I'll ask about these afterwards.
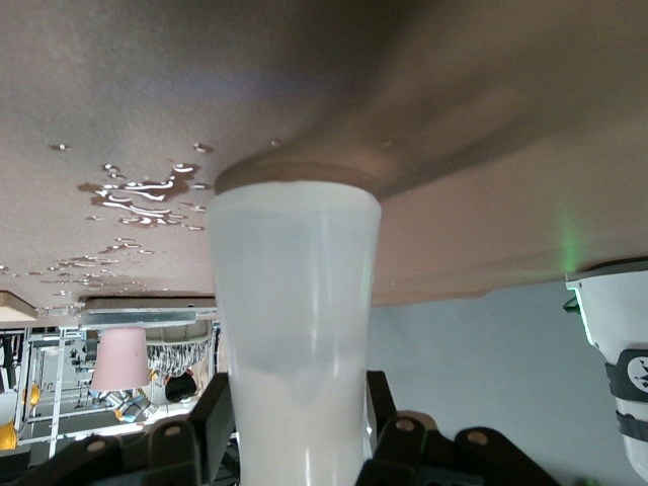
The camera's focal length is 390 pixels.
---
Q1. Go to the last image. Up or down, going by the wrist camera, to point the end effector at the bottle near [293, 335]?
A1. Up

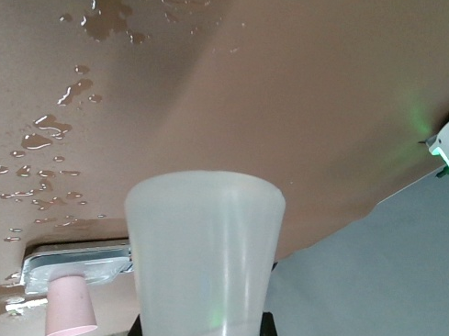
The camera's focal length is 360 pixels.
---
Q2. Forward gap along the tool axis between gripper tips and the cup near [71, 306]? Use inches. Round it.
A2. 14 in

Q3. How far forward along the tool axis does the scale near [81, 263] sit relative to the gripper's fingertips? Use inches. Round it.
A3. 15 in

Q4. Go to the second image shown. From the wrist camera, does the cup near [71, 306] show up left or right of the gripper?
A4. Left

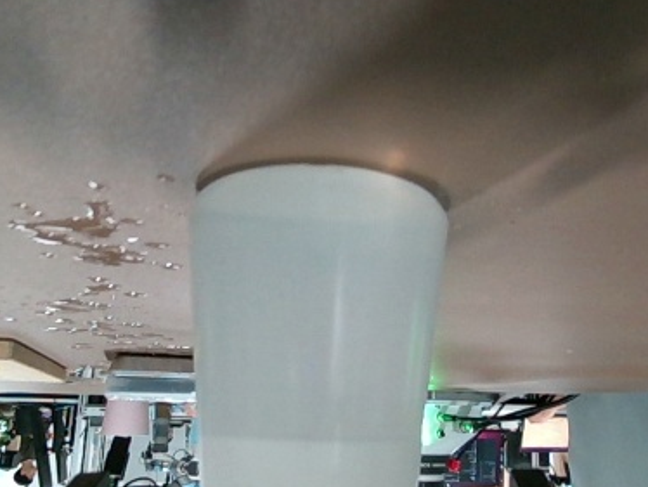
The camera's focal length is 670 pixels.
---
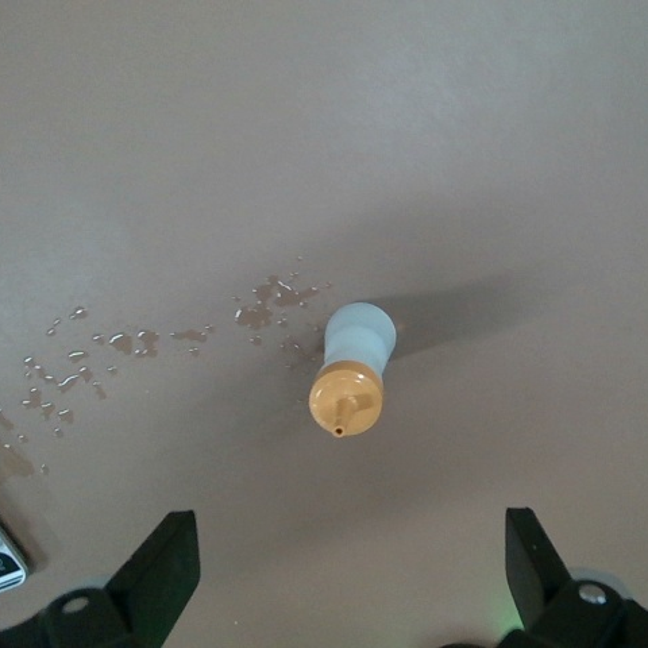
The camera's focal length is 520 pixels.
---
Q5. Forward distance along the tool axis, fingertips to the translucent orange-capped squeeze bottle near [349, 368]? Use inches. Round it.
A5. 9 in

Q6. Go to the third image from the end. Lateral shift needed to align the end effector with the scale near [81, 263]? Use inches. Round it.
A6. 8 in left

